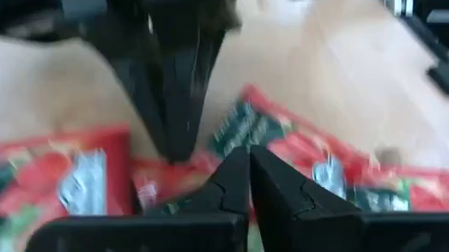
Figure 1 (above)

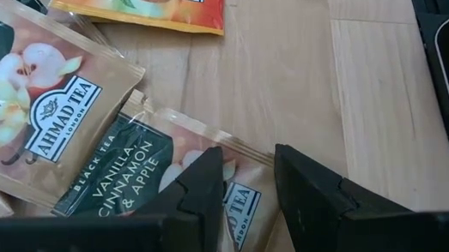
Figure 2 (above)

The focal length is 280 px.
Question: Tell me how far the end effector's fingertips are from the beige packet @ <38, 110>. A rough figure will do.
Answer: 80 millimetres.

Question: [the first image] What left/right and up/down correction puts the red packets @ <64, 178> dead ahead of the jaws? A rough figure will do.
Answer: Left 77 millimetres / down 15 millimetres.

